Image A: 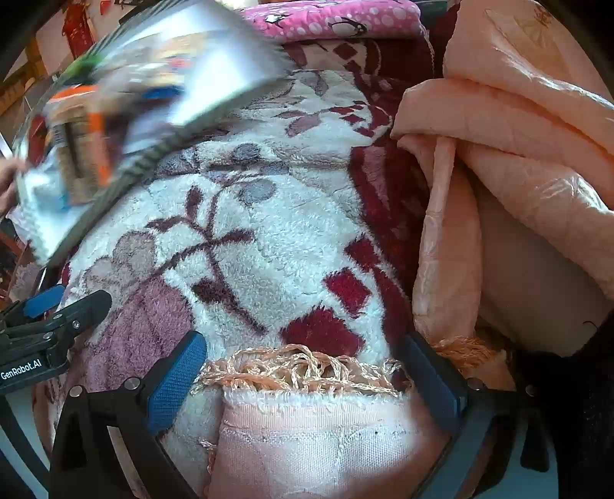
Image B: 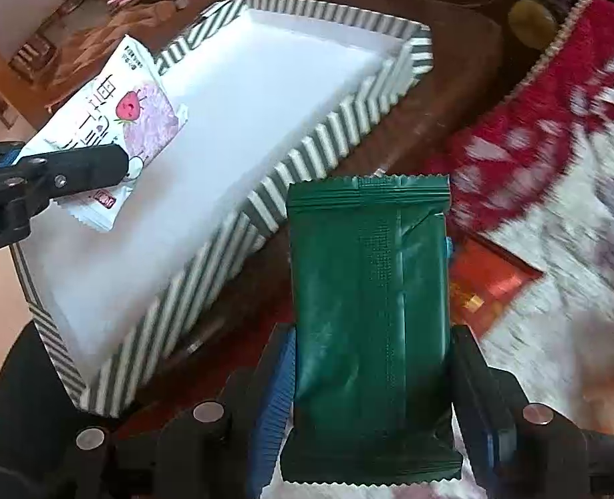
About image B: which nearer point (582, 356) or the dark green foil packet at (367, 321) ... The dark green foil packet at (367, 321)
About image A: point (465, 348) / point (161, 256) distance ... 0.18 meters
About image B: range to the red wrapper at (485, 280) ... 0.18 meters
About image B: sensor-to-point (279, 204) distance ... 0.23 meters
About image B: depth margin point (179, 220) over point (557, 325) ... 0.09 meters
